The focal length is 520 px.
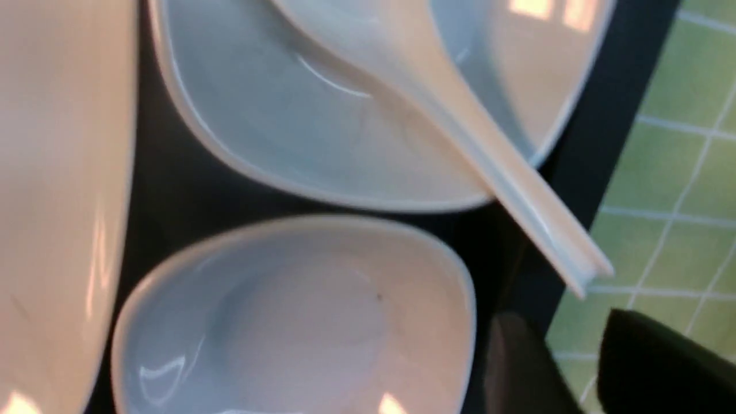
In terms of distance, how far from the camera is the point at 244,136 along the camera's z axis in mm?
173

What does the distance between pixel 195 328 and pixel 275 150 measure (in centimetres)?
7.5

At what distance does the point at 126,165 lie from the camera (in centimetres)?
16.8

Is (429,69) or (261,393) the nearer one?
(429,69)

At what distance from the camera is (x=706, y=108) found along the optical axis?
24.2 centimetres

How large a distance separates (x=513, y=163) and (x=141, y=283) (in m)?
0.14

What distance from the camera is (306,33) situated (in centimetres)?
16.2

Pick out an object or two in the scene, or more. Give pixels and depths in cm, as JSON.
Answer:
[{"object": "spoon", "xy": [437, 115], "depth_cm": 17.6}, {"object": "dish", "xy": [258, 115], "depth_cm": 17.3}]

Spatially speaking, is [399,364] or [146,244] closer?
[146,244]

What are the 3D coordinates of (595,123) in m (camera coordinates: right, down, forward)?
(0.075, -0.032, 0.180)

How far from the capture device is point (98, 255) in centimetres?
17.8

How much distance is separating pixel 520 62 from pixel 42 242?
16.9 cm

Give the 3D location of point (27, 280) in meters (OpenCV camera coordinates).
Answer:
(-0.118, 0.022, 0.176)

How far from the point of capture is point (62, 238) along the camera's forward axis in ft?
0.57

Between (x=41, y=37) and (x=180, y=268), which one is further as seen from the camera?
(x=180, y=268)

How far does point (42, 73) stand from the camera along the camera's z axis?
15.2cm

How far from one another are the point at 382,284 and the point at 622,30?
4.84 inches

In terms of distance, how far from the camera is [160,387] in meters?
0.20
